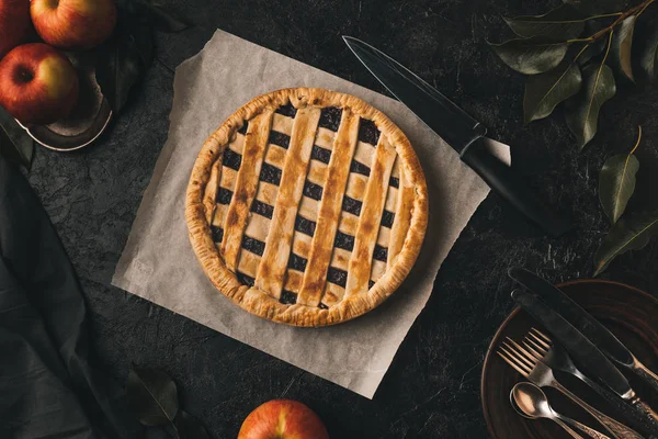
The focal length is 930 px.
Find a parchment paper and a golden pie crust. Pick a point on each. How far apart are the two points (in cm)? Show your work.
Parchment paper: at (181, 271), depth ≈ 92.0 cm
Golden pie crust: at (306, 206), depth ≈ 90.1 cm
Gap in the image plane ≈ 13.9 cm
Depth gap = 92.0 - 90.1 = 1.9 cm
Distance = √(gap in the image plane² + depth gap²) = √(13.9² + 1.9²) = 14.0 cm
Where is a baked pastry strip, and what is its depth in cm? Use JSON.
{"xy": [330, 212], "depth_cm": 89.5}
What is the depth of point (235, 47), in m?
0.93
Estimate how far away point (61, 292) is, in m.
0.93
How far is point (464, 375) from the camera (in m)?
0.90
